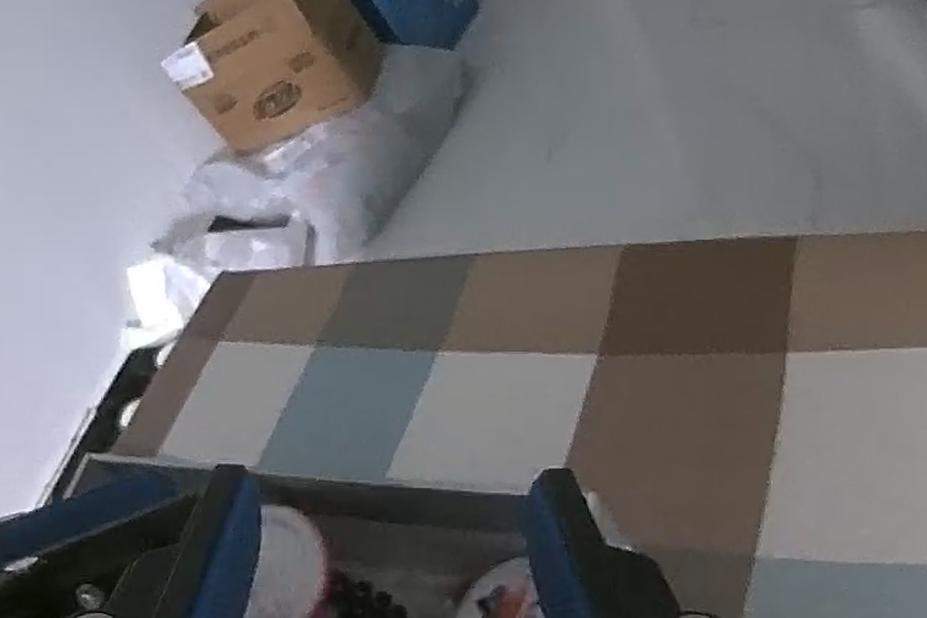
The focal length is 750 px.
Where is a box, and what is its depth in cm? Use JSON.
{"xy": [282, 52], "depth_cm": 104.8}
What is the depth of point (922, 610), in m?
0.129
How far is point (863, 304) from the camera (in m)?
0.188
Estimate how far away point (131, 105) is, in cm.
111.8
